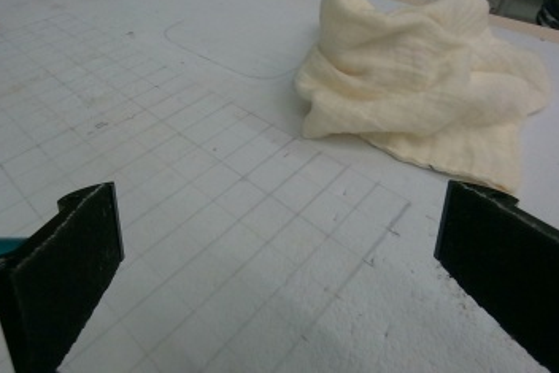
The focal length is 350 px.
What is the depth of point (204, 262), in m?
0.161
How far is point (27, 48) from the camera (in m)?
0.317
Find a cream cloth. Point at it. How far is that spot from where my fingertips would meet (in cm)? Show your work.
Where the fingertips would meet: pixel (268, 202), depth ≈ 11.2 cm
Cream cloth: pixel (410, 80), depth ≈ 20.6 cm
Forward = object depth - fingertip depth = 20.6 - 11.2 = 9.4 cm
Right of the fingertips ≈ 9.3 cm
Down from the fingertips ≈ -6.8 cm
Straight-line distance = √(forward² + right² + down²) = √(9.4² + 9.3² + (-6.8)²) = 14.9 cm
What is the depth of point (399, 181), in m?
0.193
